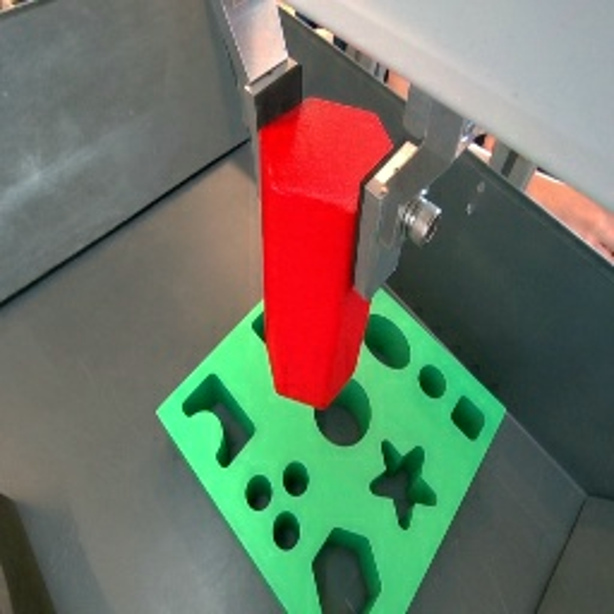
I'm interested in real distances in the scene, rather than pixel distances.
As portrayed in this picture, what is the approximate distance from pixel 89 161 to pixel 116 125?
47mm

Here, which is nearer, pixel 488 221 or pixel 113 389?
pixel 488 221

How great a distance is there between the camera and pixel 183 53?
1.645 feet

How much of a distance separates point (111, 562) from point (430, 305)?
37.4 centimetres

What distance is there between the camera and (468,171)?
349 millimetres

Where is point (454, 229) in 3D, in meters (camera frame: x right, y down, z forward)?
(0.157, -0.059, 0.380)

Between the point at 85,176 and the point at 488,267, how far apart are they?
0.465 meters

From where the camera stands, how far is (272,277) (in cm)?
14.2

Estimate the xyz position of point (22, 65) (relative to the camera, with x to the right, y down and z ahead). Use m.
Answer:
(-0.305, -0.199, 0.409)

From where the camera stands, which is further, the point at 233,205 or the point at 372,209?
the point at 233,205

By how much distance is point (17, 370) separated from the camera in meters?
0.390

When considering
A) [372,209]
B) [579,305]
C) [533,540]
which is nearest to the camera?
[372,209]

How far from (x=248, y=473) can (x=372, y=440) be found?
0.110m

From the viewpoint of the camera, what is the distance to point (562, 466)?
0.375 metres

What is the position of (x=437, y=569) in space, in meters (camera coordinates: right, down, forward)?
(0.122, 0.176, 0.330)

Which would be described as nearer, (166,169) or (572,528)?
(572,528)

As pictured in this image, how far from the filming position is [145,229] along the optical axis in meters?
0.482

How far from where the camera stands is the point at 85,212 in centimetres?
45.5

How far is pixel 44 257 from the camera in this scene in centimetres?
43.6

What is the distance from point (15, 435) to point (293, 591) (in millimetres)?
293

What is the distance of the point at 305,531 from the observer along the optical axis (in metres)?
0.293

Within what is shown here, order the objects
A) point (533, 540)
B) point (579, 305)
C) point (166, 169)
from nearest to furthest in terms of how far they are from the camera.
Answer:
1. point (579, 305)
2. point (533, 540)
3. point (166, 169)

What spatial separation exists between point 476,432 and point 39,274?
493 mm
